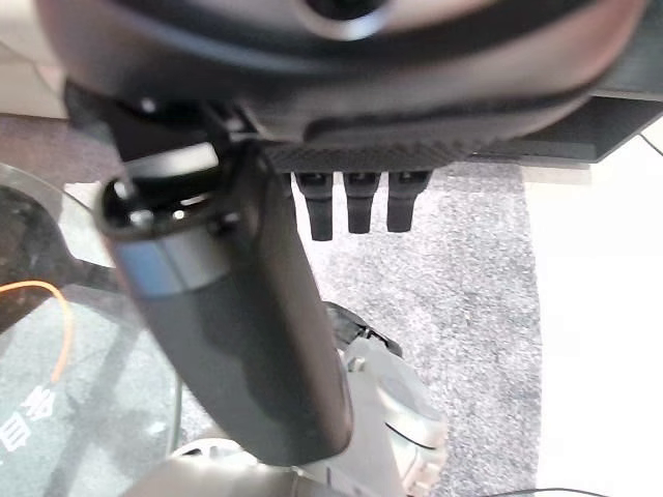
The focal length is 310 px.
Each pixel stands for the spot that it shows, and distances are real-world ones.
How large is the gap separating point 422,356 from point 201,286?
0.56m

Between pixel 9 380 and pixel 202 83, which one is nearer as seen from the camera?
pixel 202 83

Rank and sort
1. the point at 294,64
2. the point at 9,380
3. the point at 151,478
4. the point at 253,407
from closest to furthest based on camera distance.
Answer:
the point at 294,64 → the point at 253,407 → the point at 151,478 → the point at 9,380

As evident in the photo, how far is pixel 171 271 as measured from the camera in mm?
51

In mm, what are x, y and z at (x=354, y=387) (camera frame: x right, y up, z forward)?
(12, -64, 151)

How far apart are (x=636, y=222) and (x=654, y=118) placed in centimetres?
19.1

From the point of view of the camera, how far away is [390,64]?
4.7 centimetres

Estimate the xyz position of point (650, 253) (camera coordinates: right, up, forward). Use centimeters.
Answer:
(58.9, 0.8, 56.2)

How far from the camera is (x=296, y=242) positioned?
0.219 feet

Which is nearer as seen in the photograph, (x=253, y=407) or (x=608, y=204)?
(x=253, y=407)

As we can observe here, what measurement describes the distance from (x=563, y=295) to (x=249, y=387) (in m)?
0.65

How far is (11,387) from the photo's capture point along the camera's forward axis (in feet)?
0.90

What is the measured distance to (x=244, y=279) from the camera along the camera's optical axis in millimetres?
56

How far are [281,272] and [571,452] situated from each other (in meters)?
0.66

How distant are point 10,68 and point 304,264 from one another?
0.80m

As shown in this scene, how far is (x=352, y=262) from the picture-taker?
0.60 metres

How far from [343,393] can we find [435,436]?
11.3cm

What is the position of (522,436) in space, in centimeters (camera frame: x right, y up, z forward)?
(31.3, -29.1, 50.0)

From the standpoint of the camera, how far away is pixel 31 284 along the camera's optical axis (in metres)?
0.30

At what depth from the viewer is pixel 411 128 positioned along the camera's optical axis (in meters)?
0.06

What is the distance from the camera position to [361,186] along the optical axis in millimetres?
130

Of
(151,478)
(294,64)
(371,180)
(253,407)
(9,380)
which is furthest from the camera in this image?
(9,380)
